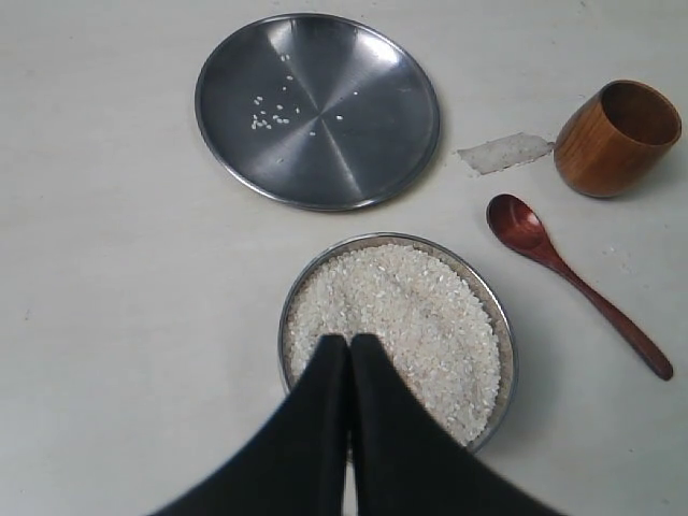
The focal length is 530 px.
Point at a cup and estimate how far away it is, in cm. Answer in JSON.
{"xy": [619, 133], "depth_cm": 39.3}
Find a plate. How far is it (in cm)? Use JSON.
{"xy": [318, 112], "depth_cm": 44.8}
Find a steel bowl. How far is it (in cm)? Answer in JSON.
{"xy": [484, 292], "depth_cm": 32.8}
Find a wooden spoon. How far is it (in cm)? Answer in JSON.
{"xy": [514, 223], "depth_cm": 42.5}
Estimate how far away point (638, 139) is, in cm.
43.8
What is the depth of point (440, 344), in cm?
31.8
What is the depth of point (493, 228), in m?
0.42
